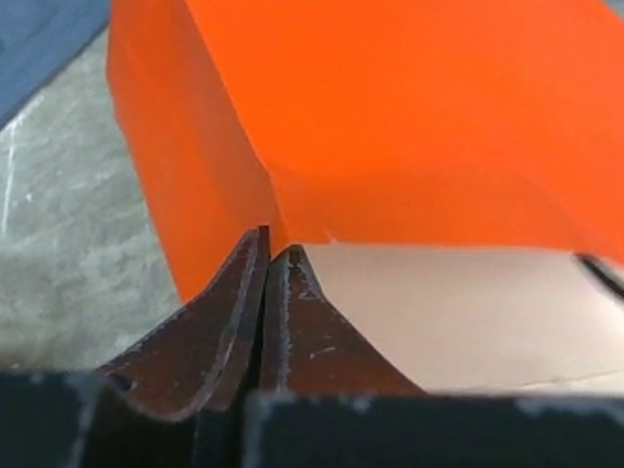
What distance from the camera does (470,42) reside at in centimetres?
25.0

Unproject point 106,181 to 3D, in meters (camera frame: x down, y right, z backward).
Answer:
(-0.029, -0.113, -0.402)

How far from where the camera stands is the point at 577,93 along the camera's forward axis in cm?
24.7

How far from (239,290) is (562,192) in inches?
4.84

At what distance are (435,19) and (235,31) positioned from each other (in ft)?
0.261

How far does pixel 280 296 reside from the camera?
0.108 meters

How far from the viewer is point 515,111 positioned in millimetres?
225

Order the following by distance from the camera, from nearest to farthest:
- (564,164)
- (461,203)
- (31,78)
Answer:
(461,203) < (564,164) < (31,78)

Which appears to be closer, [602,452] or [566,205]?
[602,452]

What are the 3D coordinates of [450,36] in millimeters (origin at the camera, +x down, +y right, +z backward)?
(-68, 48, -248)

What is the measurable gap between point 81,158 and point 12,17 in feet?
0.272

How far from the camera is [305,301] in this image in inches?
4.20

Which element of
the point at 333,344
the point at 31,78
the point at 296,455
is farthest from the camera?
the point at 31,78

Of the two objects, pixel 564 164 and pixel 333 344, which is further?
pixel 564 164

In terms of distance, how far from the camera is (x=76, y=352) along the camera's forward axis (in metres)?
0.403

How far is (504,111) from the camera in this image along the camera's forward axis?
0.223 m

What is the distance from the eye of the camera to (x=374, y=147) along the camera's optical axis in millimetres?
193

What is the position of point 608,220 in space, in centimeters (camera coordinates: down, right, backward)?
(-0.4, 7.9, -19.8)

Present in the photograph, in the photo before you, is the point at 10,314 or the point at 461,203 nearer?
the point at 461,203

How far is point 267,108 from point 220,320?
0.104 m

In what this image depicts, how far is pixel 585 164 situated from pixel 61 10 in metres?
0.293

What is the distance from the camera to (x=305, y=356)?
8.7 centimetres

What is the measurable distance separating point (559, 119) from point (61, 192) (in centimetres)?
27.0
